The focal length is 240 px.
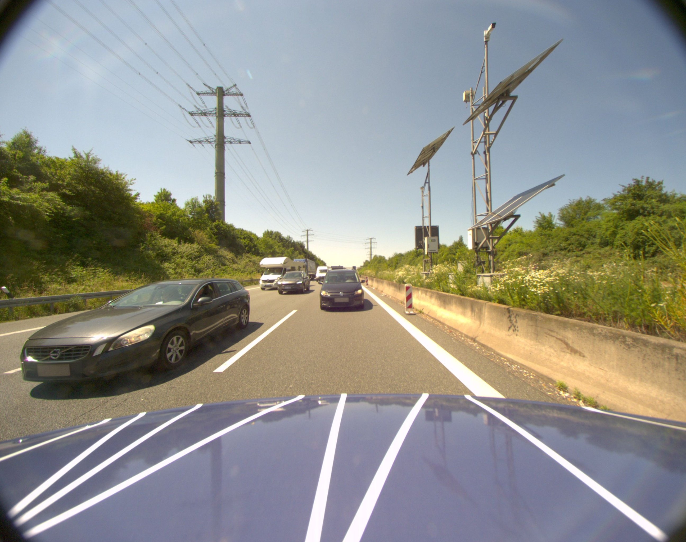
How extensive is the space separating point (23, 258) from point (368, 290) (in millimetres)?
21381

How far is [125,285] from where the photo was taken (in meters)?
16.9

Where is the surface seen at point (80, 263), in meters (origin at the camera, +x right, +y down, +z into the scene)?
(-17.91, -0.70, 16.32)

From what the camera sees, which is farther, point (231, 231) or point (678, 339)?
point (231, 231)

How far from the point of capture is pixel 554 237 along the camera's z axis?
31581mm

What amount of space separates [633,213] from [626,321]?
32.8 m

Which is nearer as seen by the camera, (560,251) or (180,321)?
(180,321)

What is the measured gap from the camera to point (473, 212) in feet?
21.4

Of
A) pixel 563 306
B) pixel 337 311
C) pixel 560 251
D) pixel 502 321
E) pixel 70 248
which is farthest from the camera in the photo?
pixel 560 251

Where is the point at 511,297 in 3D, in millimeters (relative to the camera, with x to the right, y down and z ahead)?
(2891, 408, 4162)

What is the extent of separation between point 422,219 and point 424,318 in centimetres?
539

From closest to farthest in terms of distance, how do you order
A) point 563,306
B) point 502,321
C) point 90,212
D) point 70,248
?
point 563,306
point 502,321
point 70,248
point 90,212

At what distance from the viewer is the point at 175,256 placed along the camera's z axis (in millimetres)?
27992

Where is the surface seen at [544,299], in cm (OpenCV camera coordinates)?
(299, 39, 360)

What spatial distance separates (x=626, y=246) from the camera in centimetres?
2276

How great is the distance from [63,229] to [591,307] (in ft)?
89.6

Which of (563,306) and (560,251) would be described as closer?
(563,306)

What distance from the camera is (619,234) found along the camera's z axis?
23.1m

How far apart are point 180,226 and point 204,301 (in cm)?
3336

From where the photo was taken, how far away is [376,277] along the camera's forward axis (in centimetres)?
2327

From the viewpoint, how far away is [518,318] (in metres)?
4.17

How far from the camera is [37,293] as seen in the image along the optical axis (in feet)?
40.8

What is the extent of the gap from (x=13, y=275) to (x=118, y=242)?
29.9 ft
